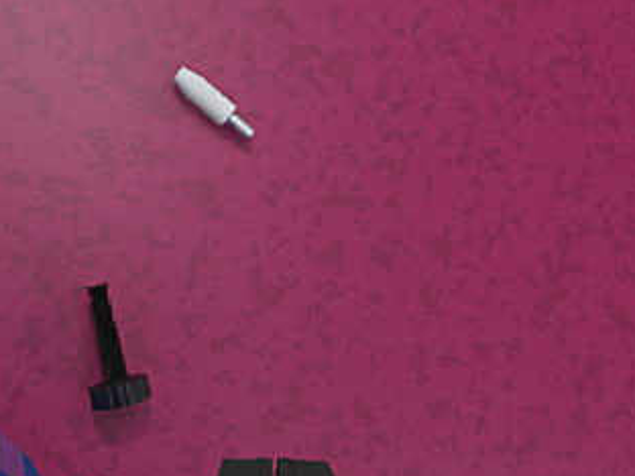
Of the spot at pixel x=623, y=157 and the spot at pixel x=178, y=460, the one farther from the camera is the spot at pixel x=623, y=157.
A string stretched from the bolt at x=114, y=365 to the plug at x=212, y=102 would measure 9.5 cm.
The real-world distance between the spot at pixel x=511, y=289 and the spot at pixel x=27, y=108 is approximately 19.9 cm.
The plug at x=212, y=102 is at a depth of 23.7 cm.
The z-distance from the camera to the bolt at x=114, y=365 is 21.0 cm.
